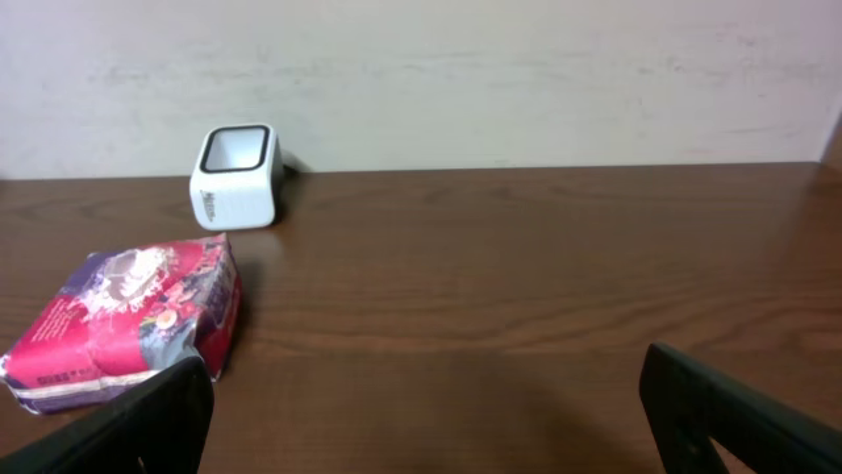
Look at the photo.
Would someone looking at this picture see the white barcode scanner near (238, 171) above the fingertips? yes
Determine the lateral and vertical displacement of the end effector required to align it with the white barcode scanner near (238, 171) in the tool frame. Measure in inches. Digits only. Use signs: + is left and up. +7.8, -2.3
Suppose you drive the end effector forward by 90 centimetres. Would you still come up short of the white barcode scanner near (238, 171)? no
